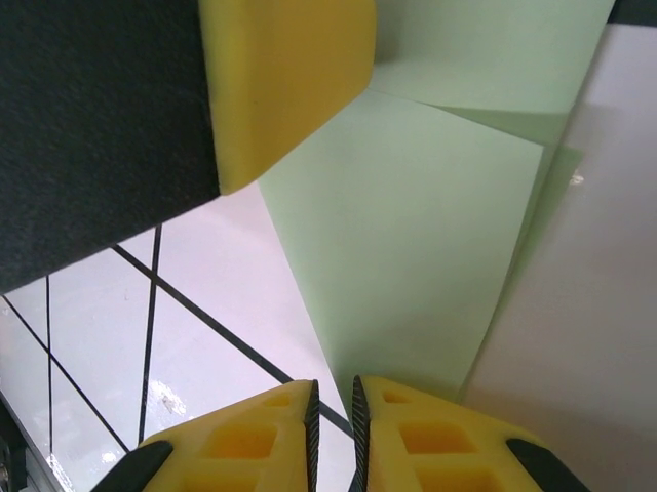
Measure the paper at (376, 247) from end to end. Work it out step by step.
Real size ≈ 6.9 cm
Edge pixels: (336, 379), (421, 104)
Apparent size = √((421 − 336)² + (379 − 104)²) = 288 px
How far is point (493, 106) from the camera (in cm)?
7.3
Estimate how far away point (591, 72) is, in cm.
6.3
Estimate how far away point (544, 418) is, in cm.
7.6
